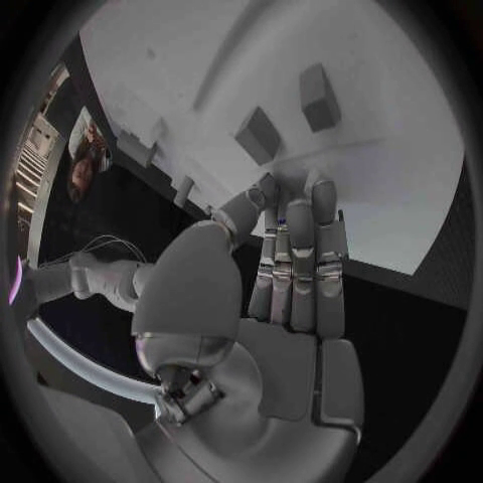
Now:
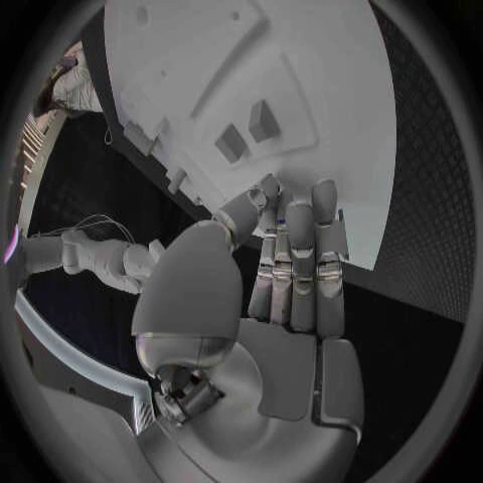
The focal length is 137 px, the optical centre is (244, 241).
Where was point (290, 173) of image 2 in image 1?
[335, 173]
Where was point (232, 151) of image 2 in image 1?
[263, 147]
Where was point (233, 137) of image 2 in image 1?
[261, 126]
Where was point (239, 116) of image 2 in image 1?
[270, 94]
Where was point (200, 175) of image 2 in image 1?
[211, 182]
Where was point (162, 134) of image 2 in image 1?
[161, 138]
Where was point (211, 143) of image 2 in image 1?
[224, 140]
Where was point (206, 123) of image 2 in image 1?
[216, 113]
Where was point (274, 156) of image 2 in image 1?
[316, 151]
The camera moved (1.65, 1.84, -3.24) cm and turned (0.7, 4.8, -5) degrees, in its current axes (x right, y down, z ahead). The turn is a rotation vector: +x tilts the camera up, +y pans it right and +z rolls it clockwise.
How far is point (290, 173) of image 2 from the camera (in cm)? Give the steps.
Same point in image 1: (335, 173)
Lens distortion: too large to triangulate
Depth ≈ 11.4 cm
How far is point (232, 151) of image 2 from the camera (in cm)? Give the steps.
Same point in image 1: (263, 147)
Lens distortion: too large to triangulate
Depth ≈ 9.9 cm
